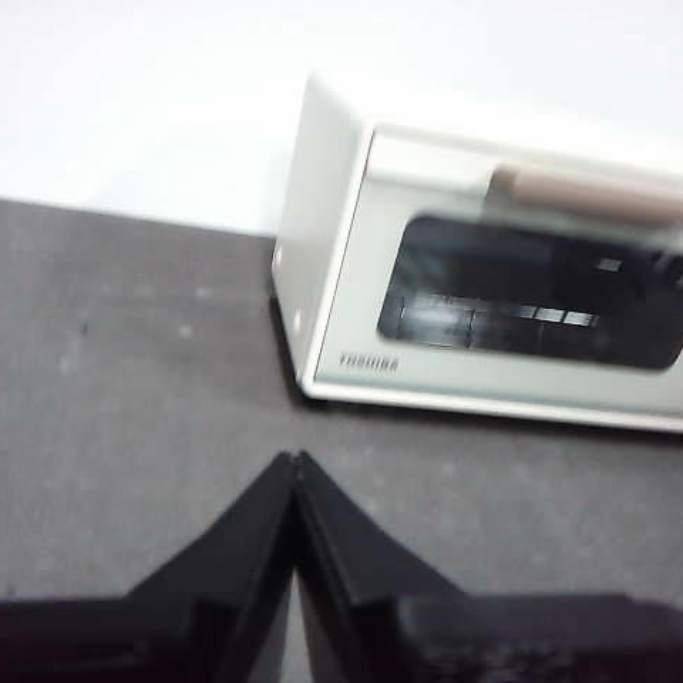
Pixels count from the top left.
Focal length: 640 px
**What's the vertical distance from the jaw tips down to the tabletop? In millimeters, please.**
The drop is 168 mm.

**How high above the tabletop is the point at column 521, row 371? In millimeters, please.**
It's 58 mm up.

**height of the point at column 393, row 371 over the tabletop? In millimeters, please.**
Its height is 47 mm.

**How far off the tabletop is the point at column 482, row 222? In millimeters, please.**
Its height is 158 mm.

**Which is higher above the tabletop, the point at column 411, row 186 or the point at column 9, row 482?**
It's the point at column 411, row 186.

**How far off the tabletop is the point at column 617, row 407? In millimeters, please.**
It's 39 mm up.

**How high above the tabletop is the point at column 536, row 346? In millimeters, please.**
It's 79 mm up.

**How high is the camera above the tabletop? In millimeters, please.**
The camera is at 253 mm.

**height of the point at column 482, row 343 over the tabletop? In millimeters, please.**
It's 76 mm up.

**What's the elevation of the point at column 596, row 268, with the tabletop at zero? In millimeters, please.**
It's 140 mm up.

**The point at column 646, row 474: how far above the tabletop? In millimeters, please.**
Its height is 0 mm.

